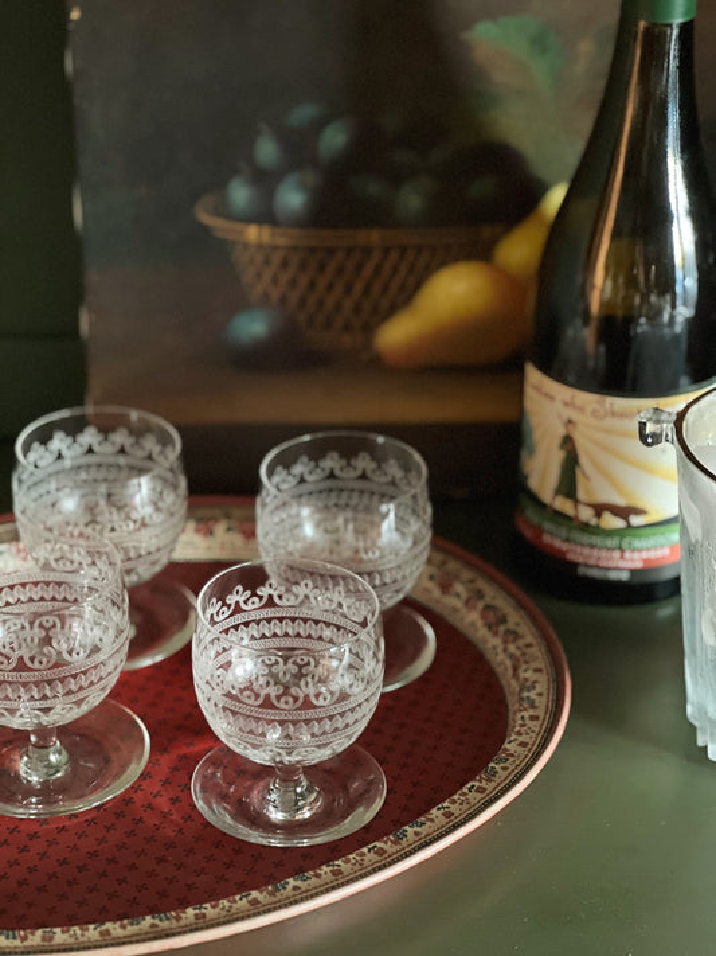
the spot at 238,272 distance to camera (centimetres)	69
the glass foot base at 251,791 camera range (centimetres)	60
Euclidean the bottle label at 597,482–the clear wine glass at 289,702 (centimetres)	12
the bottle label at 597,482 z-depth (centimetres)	65
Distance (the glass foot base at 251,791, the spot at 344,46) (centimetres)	23
